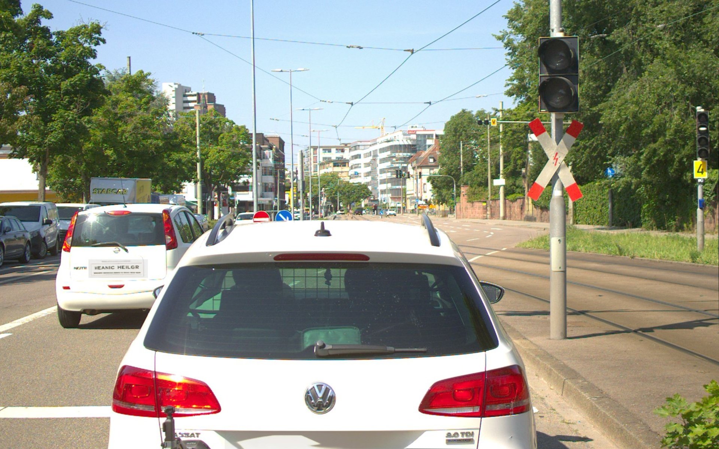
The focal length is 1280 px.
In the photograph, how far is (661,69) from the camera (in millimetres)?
53704

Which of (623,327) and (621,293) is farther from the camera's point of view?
(621,293)

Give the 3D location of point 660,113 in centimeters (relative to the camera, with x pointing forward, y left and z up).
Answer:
(5116, -1208, 420)

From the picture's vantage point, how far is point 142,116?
65.1m

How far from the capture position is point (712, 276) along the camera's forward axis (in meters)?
23.6

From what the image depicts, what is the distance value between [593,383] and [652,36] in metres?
46.2

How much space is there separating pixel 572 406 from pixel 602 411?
744mm

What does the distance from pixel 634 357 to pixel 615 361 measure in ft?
0.98

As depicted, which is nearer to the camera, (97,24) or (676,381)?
(676,381)

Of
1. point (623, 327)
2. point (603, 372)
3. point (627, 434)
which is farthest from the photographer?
point (623, 327)

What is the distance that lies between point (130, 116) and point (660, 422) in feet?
216

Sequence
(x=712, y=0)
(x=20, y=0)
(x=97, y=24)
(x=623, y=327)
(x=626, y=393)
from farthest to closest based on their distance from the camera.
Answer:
(x=97, y=24)
(x=712, y=0)
(x=20, y=0)
(x=623, y=327)
(x=626, y=393)

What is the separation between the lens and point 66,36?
2180 inches

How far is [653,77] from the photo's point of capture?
5170 cm

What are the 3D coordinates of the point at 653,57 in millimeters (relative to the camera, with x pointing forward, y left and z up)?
(53931, -12448, 6809)

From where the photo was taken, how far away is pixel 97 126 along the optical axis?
54.1 meters

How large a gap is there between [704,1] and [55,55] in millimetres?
27348

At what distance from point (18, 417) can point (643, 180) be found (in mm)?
56415

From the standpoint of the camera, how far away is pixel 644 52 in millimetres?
54311

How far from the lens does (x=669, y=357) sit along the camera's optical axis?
37.6ft

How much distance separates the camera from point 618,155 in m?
59.1

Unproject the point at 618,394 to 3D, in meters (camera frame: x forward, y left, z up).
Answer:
(9.21, -1.87, -1.24)

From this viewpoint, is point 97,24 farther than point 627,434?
Yes
